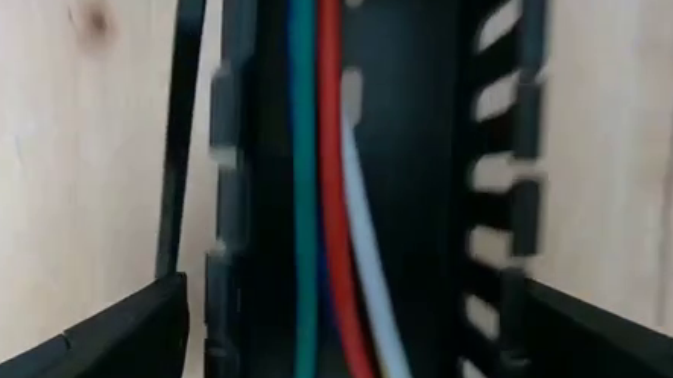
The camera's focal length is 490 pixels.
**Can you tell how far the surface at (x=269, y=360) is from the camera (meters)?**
0.11 m

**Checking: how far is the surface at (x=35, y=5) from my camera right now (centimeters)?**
11 cm

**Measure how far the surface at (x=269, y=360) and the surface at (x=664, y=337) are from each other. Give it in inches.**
3 in

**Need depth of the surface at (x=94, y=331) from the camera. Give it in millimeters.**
73 mm

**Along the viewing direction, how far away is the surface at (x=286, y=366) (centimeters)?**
11 cm

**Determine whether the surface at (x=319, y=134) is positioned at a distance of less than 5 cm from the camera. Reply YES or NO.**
NO

